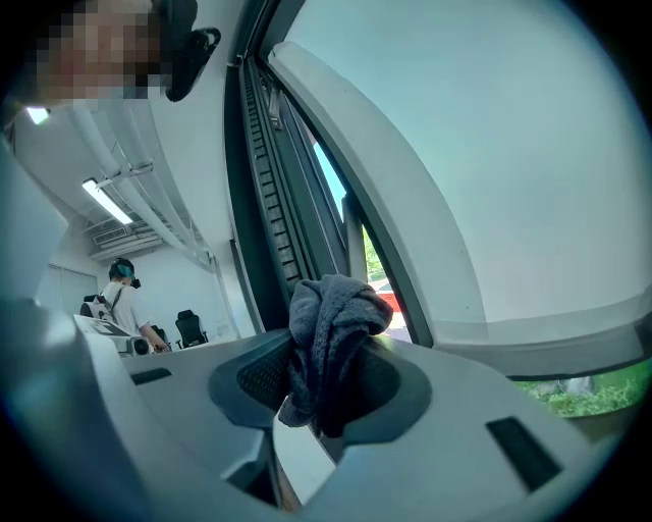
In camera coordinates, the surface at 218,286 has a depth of 280.6 cm.
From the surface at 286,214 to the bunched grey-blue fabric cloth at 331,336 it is 11.8 cm.
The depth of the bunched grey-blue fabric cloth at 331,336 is 8.2 cm.
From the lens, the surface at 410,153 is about 15.7 cm away.
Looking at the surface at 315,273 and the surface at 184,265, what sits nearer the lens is the surface at 315,273.
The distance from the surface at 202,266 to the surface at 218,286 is 58.3 cm.
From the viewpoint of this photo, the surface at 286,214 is 14.8 cm away.
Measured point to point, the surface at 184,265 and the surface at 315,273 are 397.4 cm apart.
